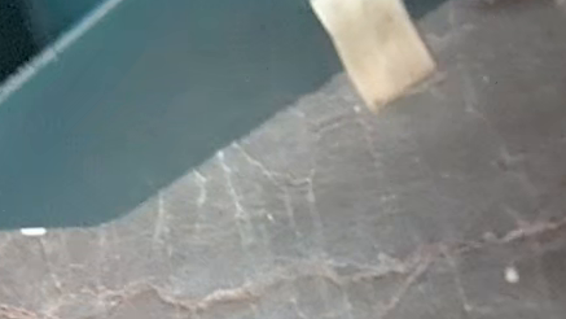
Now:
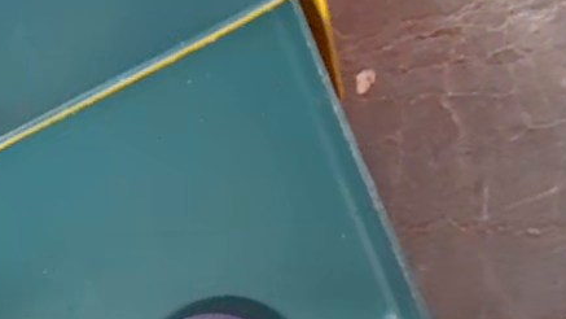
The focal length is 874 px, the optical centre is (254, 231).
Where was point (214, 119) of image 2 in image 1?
out of view
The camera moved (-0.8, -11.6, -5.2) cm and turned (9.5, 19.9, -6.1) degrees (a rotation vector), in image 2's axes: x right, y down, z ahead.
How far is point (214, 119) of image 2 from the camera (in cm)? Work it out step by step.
Match in image 1: out of view, so can't triangulate
Depth ~ 25.9 cm
